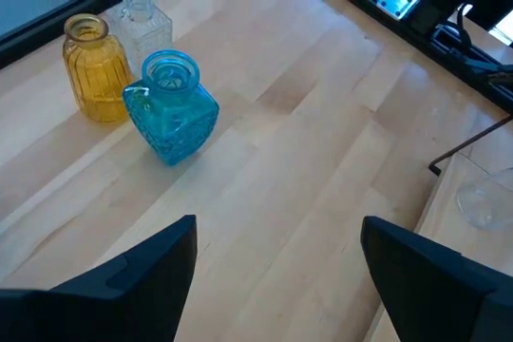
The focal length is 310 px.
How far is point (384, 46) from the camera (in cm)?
52.8
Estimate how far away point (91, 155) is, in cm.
33.9
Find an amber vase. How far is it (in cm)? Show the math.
Pixel: (92, 48)
Edge pixels: (68, 76), (127, 59)
Size in the image = √((127 − 68)² + (76 − 59)²) = 61 px
Physical size ≈ 5.8 cm
Depth = focal length × physical size ÷ size in the image = 310 × 5.8 ÷ 61 = 29.5 cm
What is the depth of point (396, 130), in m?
0.455
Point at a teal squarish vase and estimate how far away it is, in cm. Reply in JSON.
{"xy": [170, 104], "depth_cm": 26.7}
